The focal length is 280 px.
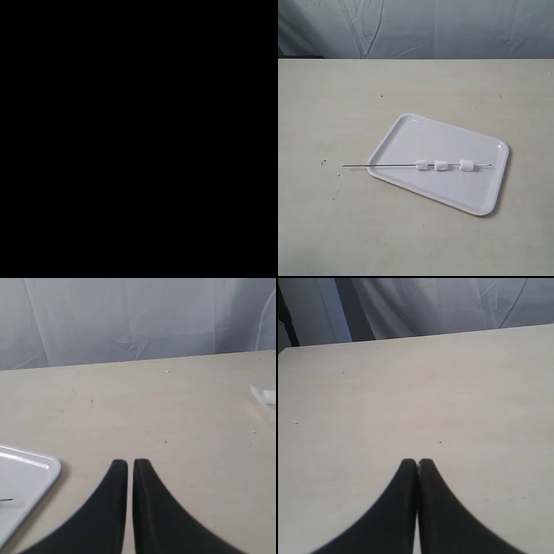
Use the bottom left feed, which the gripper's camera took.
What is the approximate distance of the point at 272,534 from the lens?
29.2 cm

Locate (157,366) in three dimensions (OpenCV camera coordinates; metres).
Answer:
(0.044, -0.113, 0.638)

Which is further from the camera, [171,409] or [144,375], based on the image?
[144,375]

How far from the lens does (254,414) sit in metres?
0.459

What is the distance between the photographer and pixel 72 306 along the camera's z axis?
2.347 feet

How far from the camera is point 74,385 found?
0.589m

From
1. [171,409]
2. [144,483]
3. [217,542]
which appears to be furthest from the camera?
[171,409]

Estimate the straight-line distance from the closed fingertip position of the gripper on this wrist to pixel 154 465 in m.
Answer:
0.261

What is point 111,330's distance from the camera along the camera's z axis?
74.9 centimetres

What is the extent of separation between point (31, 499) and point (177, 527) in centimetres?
30.2

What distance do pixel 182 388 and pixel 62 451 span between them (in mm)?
258

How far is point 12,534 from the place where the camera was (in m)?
0.303

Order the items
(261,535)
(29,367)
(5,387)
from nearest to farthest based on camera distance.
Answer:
(261,535) < (5,387) < (29,367)

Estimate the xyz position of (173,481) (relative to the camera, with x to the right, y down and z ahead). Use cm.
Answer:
(4.4, 8.0, 35.4)

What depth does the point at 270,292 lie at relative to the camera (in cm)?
68.3

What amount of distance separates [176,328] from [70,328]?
0.282 m

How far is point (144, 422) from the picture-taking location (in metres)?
0.458

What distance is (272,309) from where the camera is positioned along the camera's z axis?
707 mm

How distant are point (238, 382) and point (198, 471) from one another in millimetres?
255

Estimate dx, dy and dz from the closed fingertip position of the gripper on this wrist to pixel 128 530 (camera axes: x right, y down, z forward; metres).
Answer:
(-0.007, 0.094, 0.186)

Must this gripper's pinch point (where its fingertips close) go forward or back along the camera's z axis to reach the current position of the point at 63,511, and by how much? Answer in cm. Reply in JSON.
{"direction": "forward", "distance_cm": 20.6}

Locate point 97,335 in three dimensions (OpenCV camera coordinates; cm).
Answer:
(-10.8, -21.9, 75.8)

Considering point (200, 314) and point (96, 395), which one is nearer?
point (96, 395)

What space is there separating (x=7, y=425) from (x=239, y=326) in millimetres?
602

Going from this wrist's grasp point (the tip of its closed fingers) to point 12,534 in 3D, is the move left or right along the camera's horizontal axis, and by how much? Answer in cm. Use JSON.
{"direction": "left", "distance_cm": 13.0}

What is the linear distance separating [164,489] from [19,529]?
0.276m

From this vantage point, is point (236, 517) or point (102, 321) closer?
point (236, 517)
